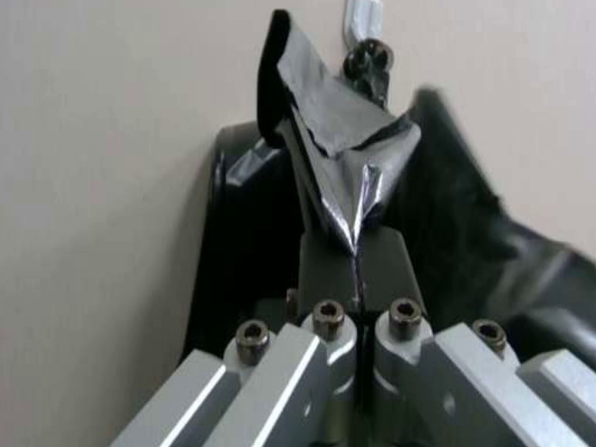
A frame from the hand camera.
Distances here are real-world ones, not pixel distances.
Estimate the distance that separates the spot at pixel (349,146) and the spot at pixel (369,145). 0.4 in
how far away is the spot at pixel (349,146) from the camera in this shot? 5.6 in
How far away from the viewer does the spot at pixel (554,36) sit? 21.1 in
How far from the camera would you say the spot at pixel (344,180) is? 5.4 in
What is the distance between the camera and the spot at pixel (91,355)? 12.4 in
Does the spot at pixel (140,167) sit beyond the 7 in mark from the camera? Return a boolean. true
